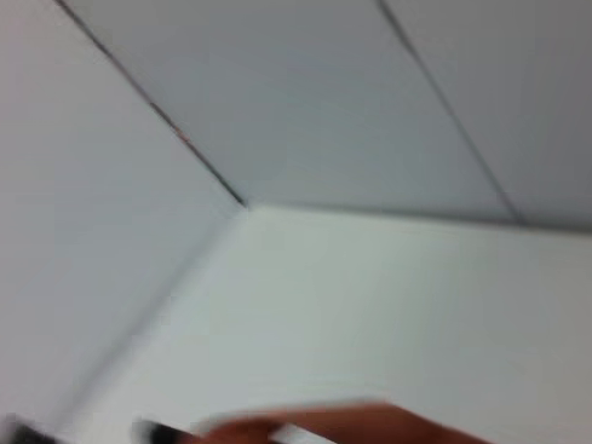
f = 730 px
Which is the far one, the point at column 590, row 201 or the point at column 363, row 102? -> the point at column 363, row 102
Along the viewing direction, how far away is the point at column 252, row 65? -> roughly 65.7 centimetres
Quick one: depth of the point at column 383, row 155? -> roughly 64.4 centimetres
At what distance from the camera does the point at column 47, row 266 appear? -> roughly 81.4 centimetres
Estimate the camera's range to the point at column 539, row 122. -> roughly 48.2 centimetres
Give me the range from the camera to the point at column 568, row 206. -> roughly 53.3 centimetres
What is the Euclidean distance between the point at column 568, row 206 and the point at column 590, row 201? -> roughly 2.1 centimetres
